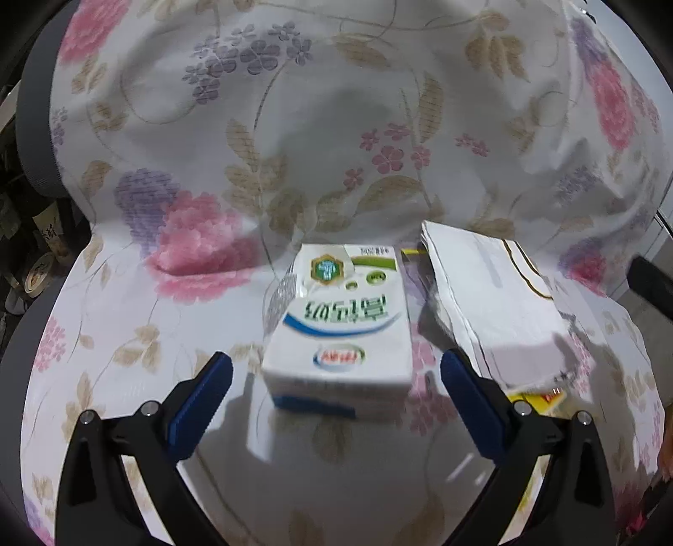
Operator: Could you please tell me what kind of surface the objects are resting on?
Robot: A white floral-patterned cloth
Operator: i need the depth for the floral cloth at (337, 126)
I need it in centimetres. Just the number.
Robot: 13.1
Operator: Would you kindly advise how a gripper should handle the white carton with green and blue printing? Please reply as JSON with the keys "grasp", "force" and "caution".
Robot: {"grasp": "close the fingers on two opposite sides of the carton", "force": "gentle but firm", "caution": "avoid squeezing hard, as the carton could crush or leak"}
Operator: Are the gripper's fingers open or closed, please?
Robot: Open
Operator: If I'm looking through this camera, how far away is the white milk carton at (340, 331) in centimetres? Just the number.
Robot: 11.8
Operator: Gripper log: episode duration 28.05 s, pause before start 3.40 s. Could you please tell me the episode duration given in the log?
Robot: 28.05 s
